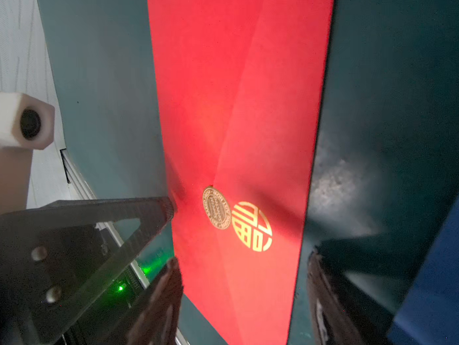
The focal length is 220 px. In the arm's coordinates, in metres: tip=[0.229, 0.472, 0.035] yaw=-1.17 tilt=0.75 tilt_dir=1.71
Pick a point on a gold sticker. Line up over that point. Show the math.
Gold sticker: at (215, 203)
Going straight down, the gripper lands at: (267, 247)
Gap right in the image ~ -0.037 m
Gap up in the image ~ 0.008 m
Image right, in the arm's axes = (cos(yaw), sin(yaw)) = (cos(-1.17), sin(-1.17)) = (0.390, -0.921)
Image up, in the arm's axes = (-sin(yaw), cos(yaw)) = (0.921, 0.390)
Move = gap right * image right + gap up * image up = -0.037 * (0.390, -0.921) + 0.008 * (0.921, 0.390) = (-0.007, 0.037) m
Target = tip + move = (0.229, 0.472) + (-0.007, 0.037) = (0.222, 0.509) m
Distance to move = sqrt((-0.007)**2 + 0.037**2) = 0.038 m
Already lined up (within 0.02 m)? 0.038 >= 0.02, so no
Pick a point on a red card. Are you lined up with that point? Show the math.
Red card: at (239, 15)
Going straight down, the gripper lands at: (267, 247)
Gap right in the image ~ -0.015 m
Gap up in the image ~ 0.096 m
Image right, in the arm's axes = (cos(yaw), sin(yaw)) = (cos(-1.17), sin(-1.17)) = (0.390, -0.921)
Image up, in the arm's axes = (-sin(yaw), cos(yaw)) = (0.921, 0.390)
Move = gap right * image right + gap up * image up = -0.015 * (0.390, -0.921) + 0.096 * (0.921, 0.390) = (0.083, 0.051) m
Target = tip + move = (0.229, 0.472) + (0.083, 0.051) = (0.312, 0.523) m
Distance to move = sqrt(0.083**2 + 0.051**2) = 0.097 m
Lined up (within 0.02 m)? 0.097 >= 0.02, so no
